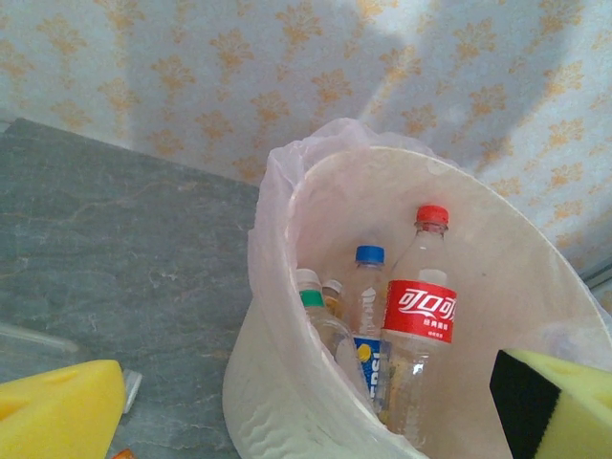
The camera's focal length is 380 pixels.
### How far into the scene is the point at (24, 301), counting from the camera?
Roughly 42.8 cm from the viewpoint.

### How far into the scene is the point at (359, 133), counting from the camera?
Roughly 30.0 cm from the viewpoint.

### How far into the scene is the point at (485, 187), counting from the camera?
Roughly 35.0 cm from the viewpoint.

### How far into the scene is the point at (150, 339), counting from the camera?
Roughly 45.1 cm from the viewpoint.

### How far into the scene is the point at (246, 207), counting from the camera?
Roughly 63.4 cm from the viewpoint.

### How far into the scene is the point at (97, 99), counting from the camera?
Roughly 55.7 cm from the viewpoint.

